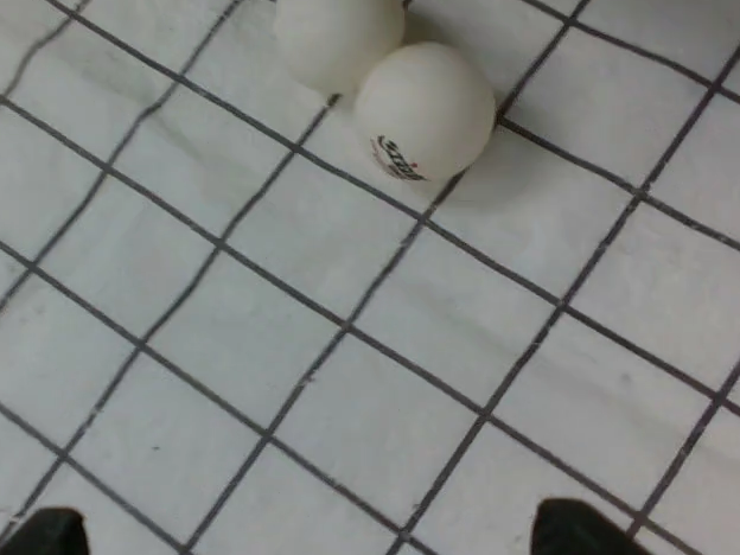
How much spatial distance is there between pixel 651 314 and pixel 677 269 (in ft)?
0.051

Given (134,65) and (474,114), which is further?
(134,65)

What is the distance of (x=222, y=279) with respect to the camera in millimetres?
326

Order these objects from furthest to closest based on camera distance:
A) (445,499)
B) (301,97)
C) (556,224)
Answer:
(301,97) → (556,224) → (445,499)

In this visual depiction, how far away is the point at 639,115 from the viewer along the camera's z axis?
33.1 cm

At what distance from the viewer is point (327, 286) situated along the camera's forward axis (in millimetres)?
322

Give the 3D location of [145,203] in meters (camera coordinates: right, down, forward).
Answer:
(-0.071, -0.024, 0.336)

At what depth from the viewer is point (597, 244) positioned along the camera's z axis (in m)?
0.319

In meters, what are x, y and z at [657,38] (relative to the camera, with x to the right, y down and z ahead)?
(0.087, -0.072, 0.339)

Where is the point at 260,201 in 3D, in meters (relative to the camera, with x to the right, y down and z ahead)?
(-0.034, -0.024, 0.333)

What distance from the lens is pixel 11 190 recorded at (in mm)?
343

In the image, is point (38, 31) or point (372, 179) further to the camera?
point (38, 31)

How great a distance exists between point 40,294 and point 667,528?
19.5cm

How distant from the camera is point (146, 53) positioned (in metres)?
0.355

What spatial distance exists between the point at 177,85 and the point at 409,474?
14.7 cm

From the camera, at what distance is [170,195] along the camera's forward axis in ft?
1.103

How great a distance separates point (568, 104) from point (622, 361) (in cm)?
8.1

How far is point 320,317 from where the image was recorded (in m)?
0.319

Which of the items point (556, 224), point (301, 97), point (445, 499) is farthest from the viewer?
point (301, 97)

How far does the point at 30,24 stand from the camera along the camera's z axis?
36.2 centimetres

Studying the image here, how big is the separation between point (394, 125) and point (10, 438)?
147 millimetres

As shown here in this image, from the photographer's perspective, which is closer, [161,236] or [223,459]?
[223,459]

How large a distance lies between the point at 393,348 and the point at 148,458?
7.9 centimetres
